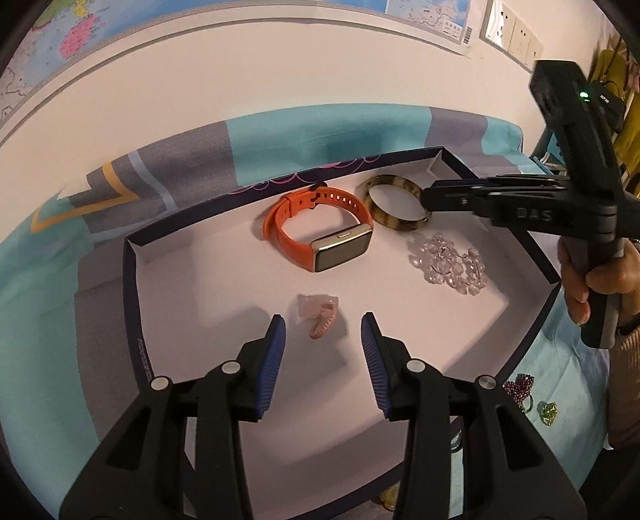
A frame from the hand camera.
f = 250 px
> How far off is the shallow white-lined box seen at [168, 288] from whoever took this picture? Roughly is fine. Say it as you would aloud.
fourteen centimetres
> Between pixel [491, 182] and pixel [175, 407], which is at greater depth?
pixel [491, 182]
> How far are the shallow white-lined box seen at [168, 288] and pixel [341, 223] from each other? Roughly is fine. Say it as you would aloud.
thirteen centimetres
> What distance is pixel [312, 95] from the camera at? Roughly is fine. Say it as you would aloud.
twenty-one centimetres
